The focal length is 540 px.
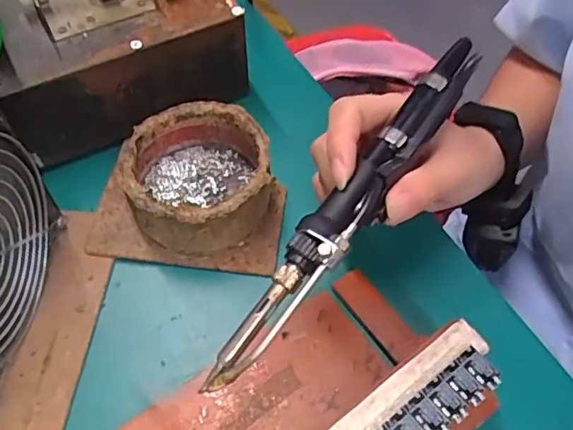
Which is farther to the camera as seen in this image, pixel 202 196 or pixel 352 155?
pixel 202 196

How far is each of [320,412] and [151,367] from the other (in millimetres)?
89

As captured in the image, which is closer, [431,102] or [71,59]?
[431,102]

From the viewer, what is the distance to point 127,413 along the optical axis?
26.0 centimetres

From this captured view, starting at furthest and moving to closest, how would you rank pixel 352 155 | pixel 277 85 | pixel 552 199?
pixel 277 85
pixel 552 199
pixel 352 155

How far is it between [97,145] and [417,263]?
0.698 ft

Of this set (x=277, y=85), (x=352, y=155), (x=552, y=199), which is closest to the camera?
(x=352, y=155)

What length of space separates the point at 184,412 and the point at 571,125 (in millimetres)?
256

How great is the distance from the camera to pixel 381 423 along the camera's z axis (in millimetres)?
226

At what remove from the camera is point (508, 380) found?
289mm

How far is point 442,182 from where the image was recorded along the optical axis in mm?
259

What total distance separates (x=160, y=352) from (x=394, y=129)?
165 mm

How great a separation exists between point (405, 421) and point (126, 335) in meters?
0.15

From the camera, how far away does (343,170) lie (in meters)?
0.25

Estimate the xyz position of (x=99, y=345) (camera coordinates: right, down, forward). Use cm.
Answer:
(-9.8, 6.9, 28.2)

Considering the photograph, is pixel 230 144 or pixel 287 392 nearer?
pixel 287 392

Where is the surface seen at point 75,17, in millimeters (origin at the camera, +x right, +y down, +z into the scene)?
(-122, -114, 310)

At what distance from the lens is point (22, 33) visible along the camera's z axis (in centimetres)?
30.8

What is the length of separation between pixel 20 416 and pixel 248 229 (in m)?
0.15

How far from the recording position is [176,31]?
31.1cm

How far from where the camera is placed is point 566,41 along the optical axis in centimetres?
33.7

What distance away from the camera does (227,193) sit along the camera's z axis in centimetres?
33.2

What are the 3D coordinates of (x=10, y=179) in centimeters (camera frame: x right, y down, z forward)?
(-12.8, -1.6, 24.8)
